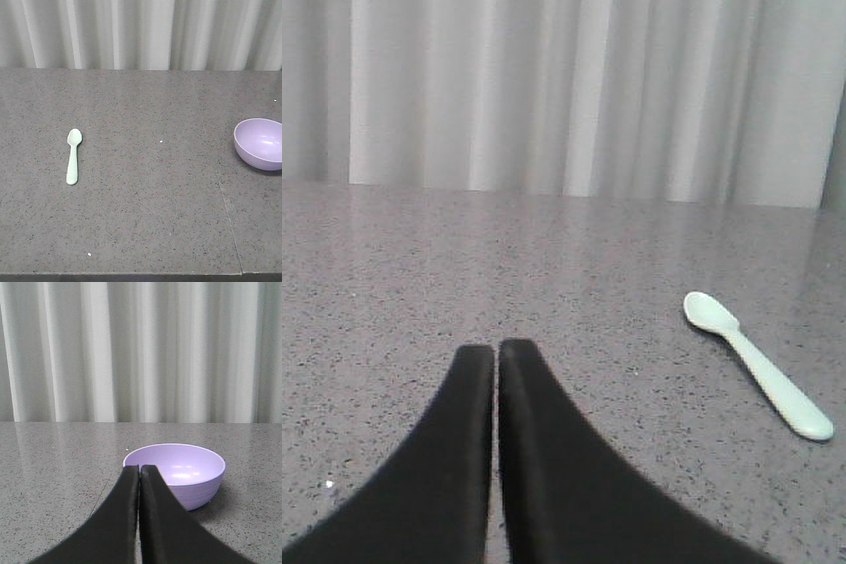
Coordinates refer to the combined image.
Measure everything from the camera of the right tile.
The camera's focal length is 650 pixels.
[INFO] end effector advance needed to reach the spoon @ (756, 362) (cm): 23.4
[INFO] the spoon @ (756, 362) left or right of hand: right
